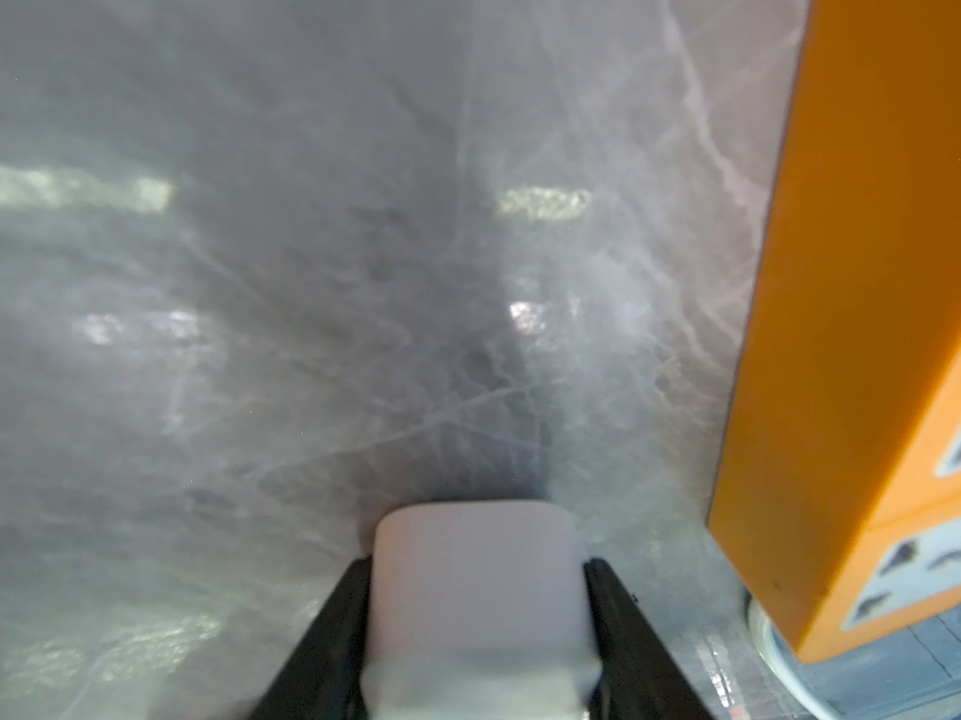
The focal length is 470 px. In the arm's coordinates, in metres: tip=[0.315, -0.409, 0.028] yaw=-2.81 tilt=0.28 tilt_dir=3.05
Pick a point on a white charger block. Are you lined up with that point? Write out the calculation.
White charger block: pixel (480, 670)
Spot straight below the gripper: (482, 584)
Offset right in the picture ≈ -0.005 m
Offset up in the picture ≈ 0.010 m, after correcting for the viewing angle (in raw pixels, the point is below the landing spot)
Picture right, in the arm's axes = (cos(yaw), sin(yaw)) = (cos(-2.81), sin(-2.81)) = (-0.946, -0.326)
Picture up, in the arm's axes = (-sin(yaw), cos(yaw)) = (0.326, -0.946)
Move = offset right · picture right + offset up · picture up = -0.005 · (-0.946, -0.326) + 0.010 · (0.326, -0.946) = (0.008, -0.008) m
Target = tip + move = (0.315, -0.409) + (0.008, -0.008) = (0.323, -0.417) m
Length of the move = √(0.008² + (-0.008)²) = 0.011 m
Lined up (within 0.02 m)? 0.011 < 0.02, so yes
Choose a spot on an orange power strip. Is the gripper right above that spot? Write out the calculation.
Orange power strip: pixel (956, 344)
Spot straight below the gripper: (482, 584)
Offset right in the picture ≈ 0.051 m
Offset up in the picture ≈ 0.062 m
Picture right, in the arm's axes = (cos(yaw), sin(yaw)) = (cos(-2.81), sin(-2.81)) = (-0.946, -0.326)
Picture up, in the arm's axes = (-sin(yaw), cos(yaw)) = (0.326, -0.946)
Move = offset right · picture right + offset up · picture up = 0.051 · (-0.946, -0.326) + 0.062 · (0.326, -0.946) = (-0.028, -0.075) m
Target = tip + move = (0.315, -0.409) + (-0.028, -0.075) = (0.287, -0.484) m
Length of the move = √((-0.028)² + (-0.075)²) = 0.080 m
Lined up (within 0.02 m)? 0.080 ≥ 0.02, so no
